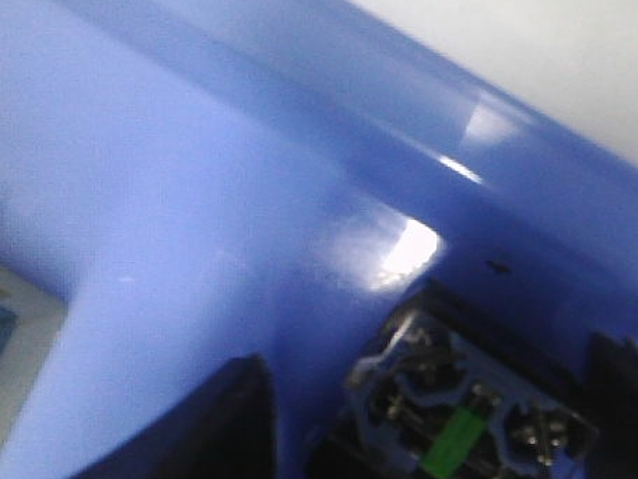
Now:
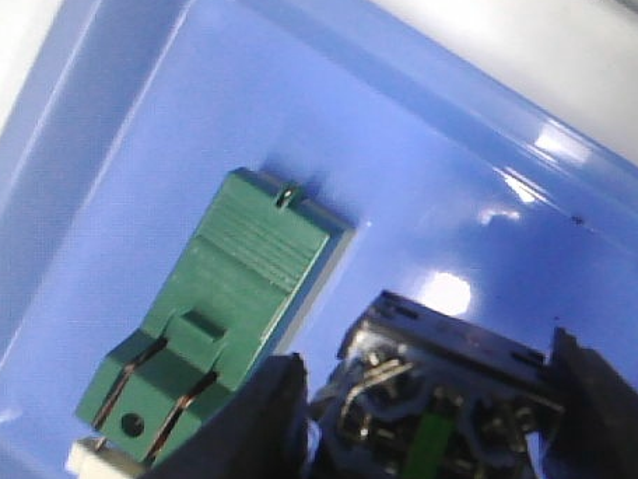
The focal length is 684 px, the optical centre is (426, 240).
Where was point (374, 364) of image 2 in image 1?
moved
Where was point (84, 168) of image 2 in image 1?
out of view
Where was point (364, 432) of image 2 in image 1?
moved
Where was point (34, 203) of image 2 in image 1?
out of view
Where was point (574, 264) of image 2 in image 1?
hidden
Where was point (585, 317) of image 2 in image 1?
hidden
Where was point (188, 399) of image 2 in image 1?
out of view
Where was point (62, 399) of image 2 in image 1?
out of view
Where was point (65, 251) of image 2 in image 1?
out of view
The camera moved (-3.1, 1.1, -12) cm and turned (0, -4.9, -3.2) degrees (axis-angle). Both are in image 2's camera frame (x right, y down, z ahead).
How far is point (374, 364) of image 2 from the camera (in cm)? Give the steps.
Match in image 1: it moved, so can't triangulate
Estimated depth ≈ 11.1 cm
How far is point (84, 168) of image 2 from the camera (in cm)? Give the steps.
Match in image 1: out of view, so can't triangulate
Estimated depth ≈ 26.9 cm
